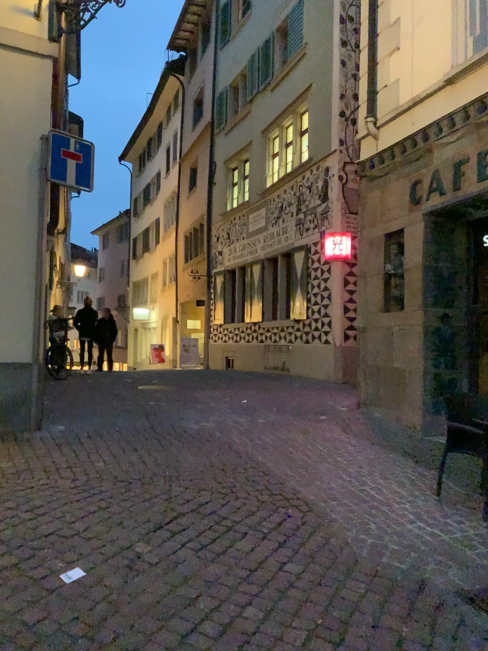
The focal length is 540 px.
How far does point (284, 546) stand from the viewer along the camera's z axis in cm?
315

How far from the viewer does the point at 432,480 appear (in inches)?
175

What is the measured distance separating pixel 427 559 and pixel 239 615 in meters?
1.29

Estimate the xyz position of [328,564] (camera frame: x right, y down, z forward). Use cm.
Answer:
(47, 135, 297)

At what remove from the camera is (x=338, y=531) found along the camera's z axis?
343 centimetres

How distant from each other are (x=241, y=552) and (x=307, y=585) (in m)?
0.45

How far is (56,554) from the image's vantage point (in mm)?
2768

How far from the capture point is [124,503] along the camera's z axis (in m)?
3.57

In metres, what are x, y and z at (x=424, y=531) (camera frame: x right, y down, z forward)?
(1.18, 1.38, 3.50)

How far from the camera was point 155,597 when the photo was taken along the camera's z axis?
247 cm

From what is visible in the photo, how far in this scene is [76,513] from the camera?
331 centimetres

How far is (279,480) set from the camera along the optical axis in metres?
4.35

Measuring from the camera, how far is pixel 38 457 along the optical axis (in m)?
4.41

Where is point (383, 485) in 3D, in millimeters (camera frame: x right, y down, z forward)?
(1123, 1334, 4309)
